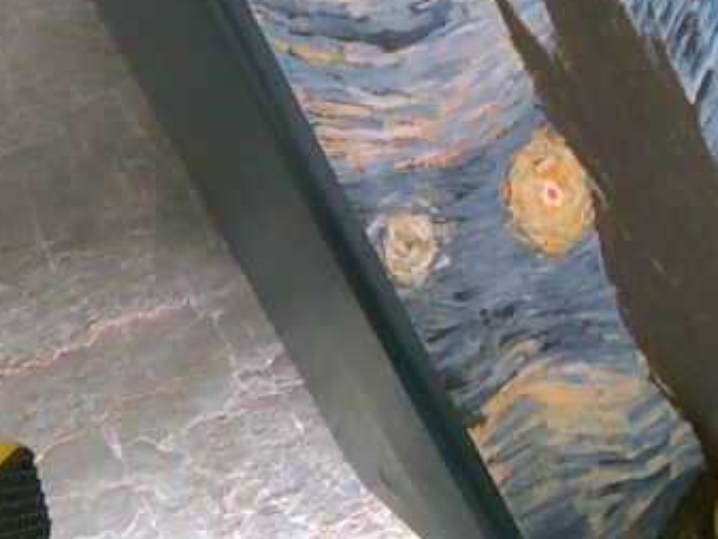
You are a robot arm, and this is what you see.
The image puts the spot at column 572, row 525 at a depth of 3 inches.
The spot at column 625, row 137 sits 3 inches from the camera.
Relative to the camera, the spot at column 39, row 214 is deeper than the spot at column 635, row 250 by 2 inches.
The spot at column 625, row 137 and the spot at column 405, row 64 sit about 1 inch from each other.
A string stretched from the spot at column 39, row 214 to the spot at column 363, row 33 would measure 3 inches.
